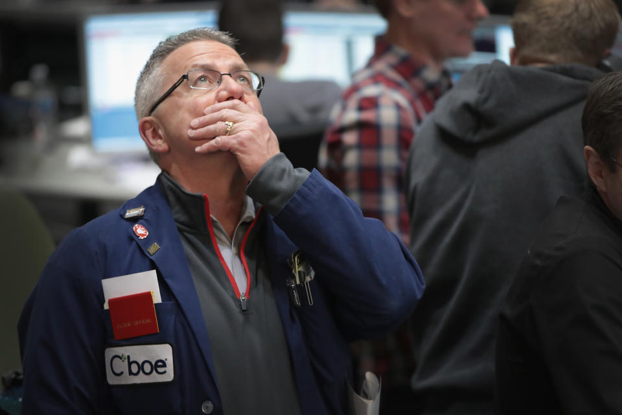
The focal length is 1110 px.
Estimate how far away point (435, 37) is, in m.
2.326
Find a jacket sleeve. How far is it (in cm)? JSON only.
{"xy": [348, 255], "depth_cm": 145.7}
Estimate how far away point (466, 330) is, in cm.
180.3
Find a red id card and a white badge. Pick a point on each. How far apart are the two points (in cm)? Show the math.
Red id card: at (133, 315), depth ≈ 143.8 cm
White badge: at (139, 364), depth ≈ 143.3 cm
Difference across the image ≈ 6.3 cm
Depth difference = 143.8 - 143.3 = 0.5 cm
Distance = √(difference across the image² + depth difference²) = √(6.3² + 0.5²) = 6.3 cm
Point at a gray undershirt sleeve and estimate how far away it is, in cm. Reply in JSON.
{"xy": [276, 183], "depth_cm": 144.7}
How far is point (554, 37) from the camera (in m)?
1.766
